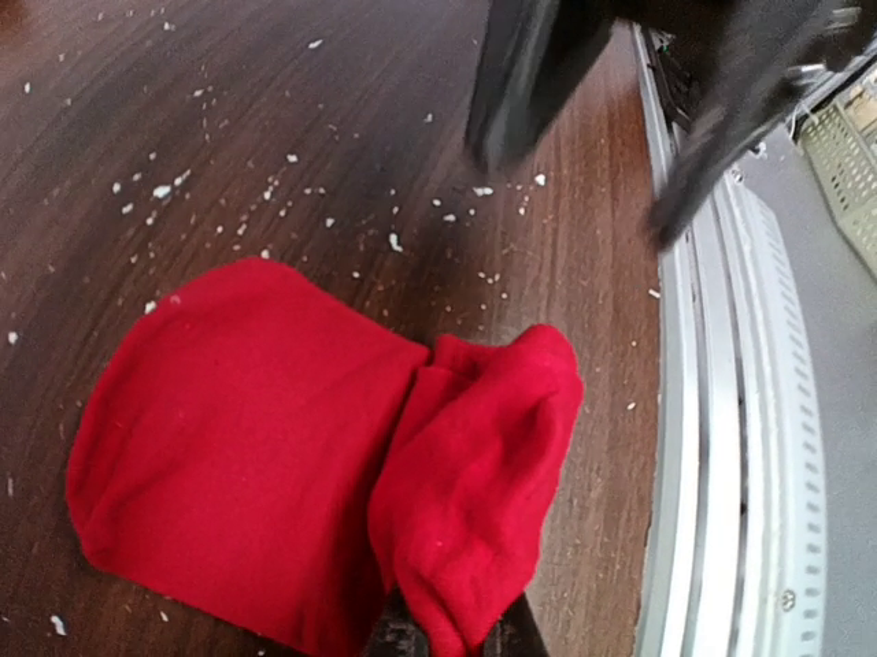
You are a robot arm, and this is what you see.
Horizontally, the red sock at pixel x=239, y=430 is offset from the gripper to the left.
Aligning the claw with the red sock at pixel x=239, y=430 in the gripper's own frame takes 4.7 cm left and 3.0 cm up.
